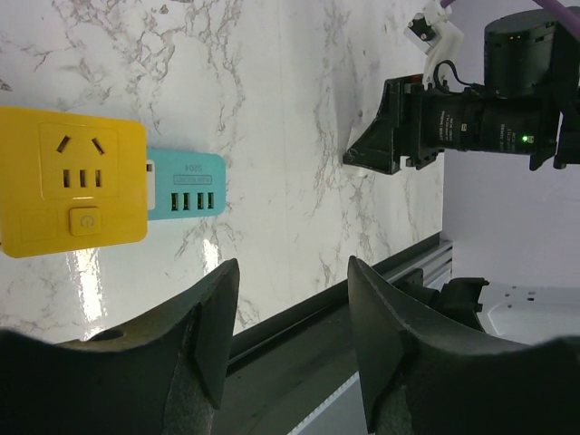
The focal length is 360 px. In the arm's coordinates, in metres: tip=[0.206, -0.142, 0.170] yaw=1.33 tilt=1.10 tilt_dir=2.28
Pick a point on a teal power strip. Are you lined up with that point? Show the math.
Teal power strip: pixel (186, 188)
Spot straight below the gripper: (122, 234)
Error right in the image: about 0.034 m
Error up in the image: about 0.033 m
Image right, in the arm's axes = (cos(yaw), sin(yaw)) = (cos(1.33), sin(1.33)) = (0.238, 0.971)
Image up, in the arm's axes = (-sin(yaw), cos(yaw)) = (-0.971, 0.238)
Move = error right * image right + error up * image up = 0.034 * (0.238, 0.971) + 0.033 * (-0.971, 0.238) = (-0.024, 0.041) m
Goal = tip + move = (0.206, -0.142) + (-0.024, 0.041) = (0.182, -0.101) m
Length of the move = sqrt((-0.024)^2 + 0.041^2) = 0.048 m
Lined up (within 0.02 m)? 0.048 >= 0.02, so no
